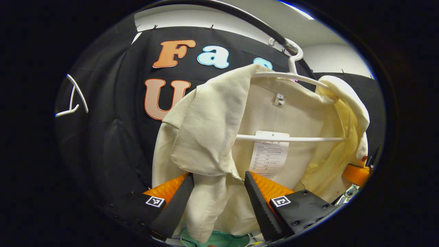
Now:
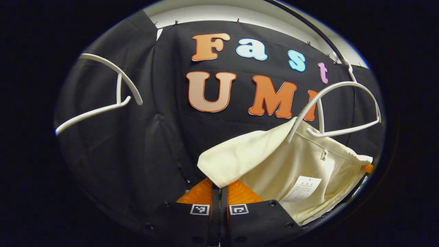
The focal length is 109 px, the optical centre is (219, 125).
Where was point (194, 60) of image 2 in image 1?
[154, 67]
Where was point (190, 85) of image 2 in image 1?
[147, 92]
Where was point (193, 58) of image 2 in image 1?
[154, 65]
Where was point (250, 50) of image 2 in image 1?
[212, 58]
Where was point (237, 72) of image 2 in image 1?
[192, 81]
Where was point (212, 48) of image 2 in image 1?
[175, 55]
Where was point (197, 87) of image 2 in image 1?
[153, 95]
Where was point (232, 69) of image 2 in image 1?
[189, 77]
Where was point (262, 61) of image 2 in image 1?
[222, 69]
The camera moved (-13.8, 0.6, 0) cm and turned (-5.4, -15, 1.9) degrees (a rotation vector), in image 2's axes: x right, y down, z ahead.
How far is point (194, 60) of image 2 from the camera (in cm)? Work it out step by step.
In image 1: (154, 67)
Lens distortion: too large to triangulate
Estimated depth ≈ 63.3 cm
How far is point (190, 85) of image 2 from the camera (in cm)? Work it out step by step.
In image 1: (147, 92)
Lens distortion: too large to triangulate
Estimated depth ≈ 70.4 cm
